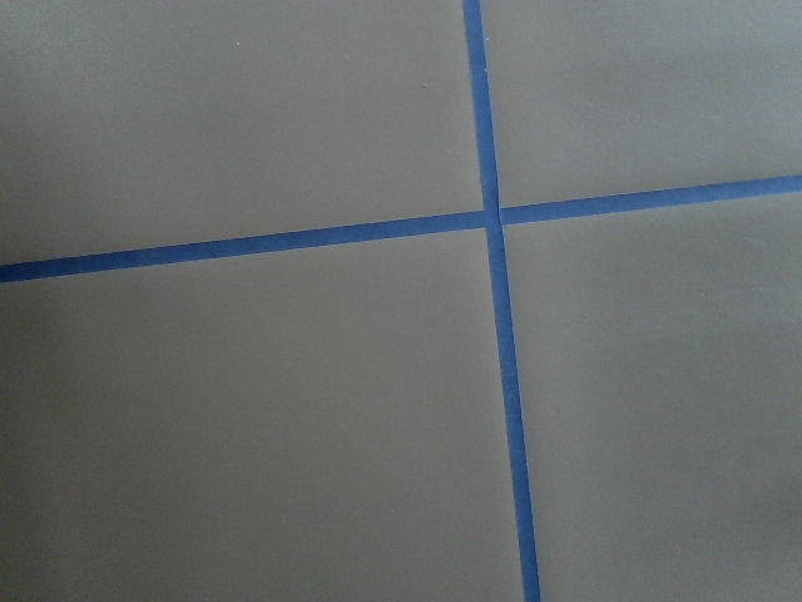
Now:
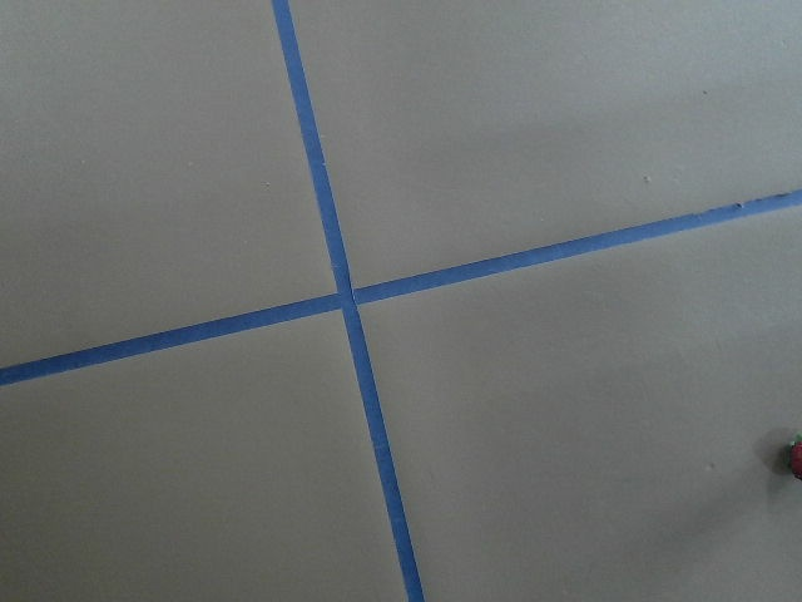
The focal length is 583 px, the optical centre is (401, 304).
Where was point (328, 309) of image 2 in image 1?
[472, 226]
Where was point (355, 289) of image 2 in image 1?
[502, 208]
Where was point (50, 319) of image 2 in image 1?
[192, 204]
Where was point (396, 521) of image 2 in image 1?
[515, 451]
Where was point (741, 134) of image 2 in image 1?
out of view
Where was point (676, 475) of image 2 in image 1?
out of view
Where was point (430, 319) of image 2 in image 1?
[577, 248]
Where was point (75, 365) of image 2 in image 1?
[213, 254]
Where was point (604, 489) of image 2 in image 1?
[735, 449]
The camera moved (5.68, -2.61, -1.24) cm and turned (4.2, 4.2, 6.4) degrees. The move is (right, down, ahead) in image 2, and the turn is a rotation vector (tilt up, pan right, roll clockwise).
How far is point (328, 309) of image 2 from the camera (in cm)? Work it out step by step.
In image 1: (472, 226)
Lens distortion: small
Without the rotation = (472, 226) rotated by (-4.2, -4.2, -6.4) degrees = (422, 264)
Parallax in x = 422 − 328 = 94 px
Pixels from centre = 422 − 401 = 21 px
Depth = (focal length × move right − pixels from centre × move ahead) ÷ parallax = (583 × 5.68 − 21 × (-1.24)) ÷ 94 = (3311.44 − (-26.04)) ÷ 94 = 3337.48 ÷ 94 = 35.5 cm
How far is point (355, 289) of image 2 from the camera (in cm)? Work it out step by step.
In image 1: (502, 208)
Lens distortion: small
Without the rotation = (502, 208) rotated by (-4.2, -4.2, -6.4) degrees = (449, 244)
Parallax in x = 449 − 355 = 94 px
Pixels from centre = 449 − 401 = 48 px
Depth = (focal length × move right − pixels from centre × move ahead) ÷ parallax = (583 × 5.68 − 48 × (-1.24)) ÷ 94 = (3311.44 − (-59.52)) ÷ 94 = 3370.96 ÷ 94 = 35.9 cm
